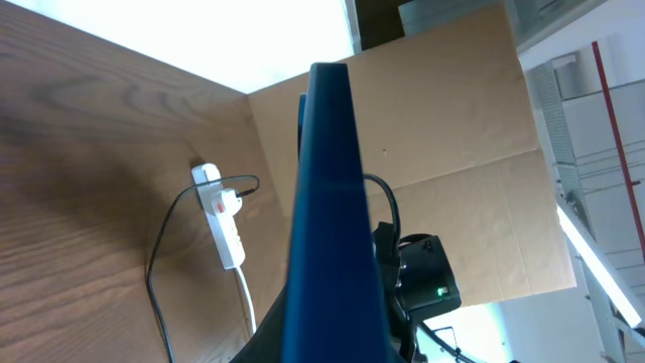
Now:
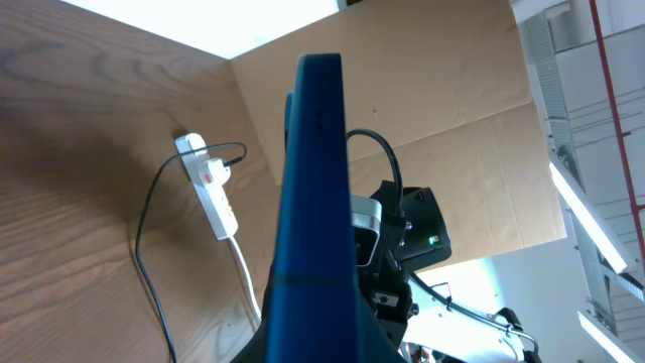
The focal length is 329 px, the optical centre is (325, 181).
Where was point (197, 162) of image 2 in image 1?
[210, 192]
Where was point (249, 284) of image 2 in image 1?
[252, 317]
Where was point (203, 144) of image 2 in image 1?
[218, 176]
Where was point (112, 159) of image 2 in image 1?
[132, 186]
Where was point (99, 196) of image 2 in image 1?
[117, 220]
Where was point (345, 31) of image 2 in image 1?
[359, 73]
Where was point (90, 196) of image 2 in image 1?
[109, 220]
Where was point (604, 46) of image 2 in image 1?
[610, 97]
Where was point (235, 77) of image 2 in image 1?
[251, 110]
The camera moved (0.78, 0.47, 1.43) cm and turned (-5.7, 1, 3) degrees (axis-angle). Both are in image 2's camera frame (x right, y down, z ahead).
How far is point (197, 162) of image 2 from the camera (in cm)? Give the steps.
Match in image 1: (210, 192)
Lens distortion: small
Without the rotation = (210, 192) rotated by (5.7, -1, -3) degrees = (203, 165)
Parallax in x = 203 - 197 = 6 px, too small to triangulate
Depth ≈ 60.0 cm
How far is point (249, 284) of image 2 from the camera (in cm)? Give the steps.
Match in image 1: (252, 317)
Lens distortion: small
Without the rotation = (252, 317) rotated by (5.7, -1, -3) degrees = (255, 284)
Parallax in x = 255 - 249 = 6 px, too small to triangulate
Depth ≈ 67.6 cm
